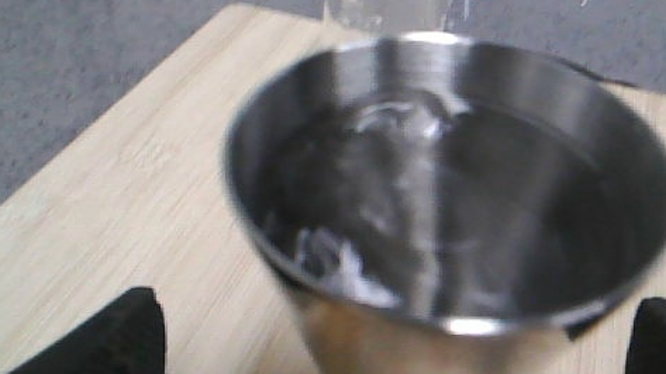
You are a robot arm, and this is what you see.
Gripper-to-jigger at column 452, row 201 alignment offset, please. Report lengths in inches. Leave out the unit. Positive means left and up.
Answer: (-0.4, 0.8)
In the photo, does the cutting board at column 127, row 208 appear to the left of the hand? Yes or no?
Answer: Yes
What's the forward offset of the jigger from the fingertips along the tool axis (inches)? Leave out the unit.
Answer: 0.5
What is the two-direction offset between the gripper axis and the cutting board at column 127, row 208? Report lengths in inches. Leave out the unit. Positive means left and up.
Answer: (3.3, -1.0)
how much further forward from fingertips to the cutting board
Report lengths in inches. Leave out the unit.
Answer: 4.0
